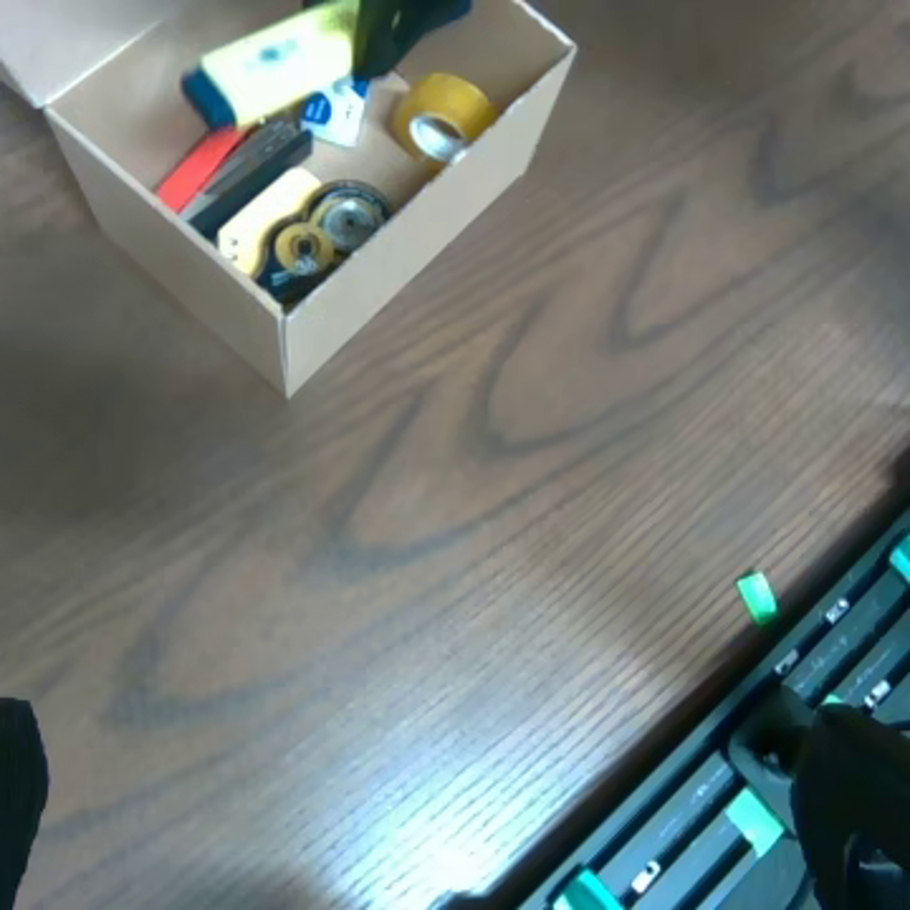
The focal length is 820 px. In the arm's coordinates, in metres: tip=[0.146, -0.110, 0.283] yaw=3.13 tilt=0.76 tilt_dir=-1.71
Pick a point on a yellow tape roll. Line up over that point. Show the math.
Yellow tape roll: pixel (443, 112)
Going straight down, the gripper lands at: (330, 713)
Offset right in the image: about 0.044 m
Offset up in the image: about 0.289 m
Image right, in the arm's axes = (cos(yaw), sin(yaw)) = (cos(3.13), sin(3.13)) = (-1.000, 0.012)
Image up, in the arm's axes = (-sin(yaw), cos(yaw)) = (-0.012, -1.000)
Move = offset right * image right + offset up * image up = 0.044 * (-1.000, 0.012) + 0.289 * (-0.012, -1.000) = (-0.047, -0.288) m
New position = tip + move = (0.146, -0.110) + (-0.047, -0.288) = (0.099, -0.398) m
Length of the move = sqrt((-0.047)^2 + (-0.288)^2) = 0.292 m
Lined up before moving (within 0.02 m)? 0.292 >= 0.02, so no
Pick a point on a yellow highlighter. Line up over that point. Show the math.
Yellow highlighter: pixel (281, 64)
Going straight down, the gripper lands at: (330, 713)
Offset right in the image: about -0.029 m
Offset up in the image: about 0.212 m
Image right, in the arm's axes = (cos(yaw), sin(yaw)) = (cos(3.13), sin(3.13)) = (-1.000, 0.012)
Image up, in the arm's axes = (-sin(yaw), cos(yaw)) = (-0.012, -1.000)
Move = offset right * image right + offset up * image up = -0.029 * (-1.000, 0.012) + 0.212 * (-0.012, -1.000) = (0.026, -0.212) m
New position = tip + move = (0.146, -0.110) + (0.026, -0.212) = (0.172, -0.322) m
Length of the move = sqrt(0.026^2 + (-0.212)^2) = 0.214 m
Lined up before moving (within 0.02 m)? 0.214 >= 0.02, so no
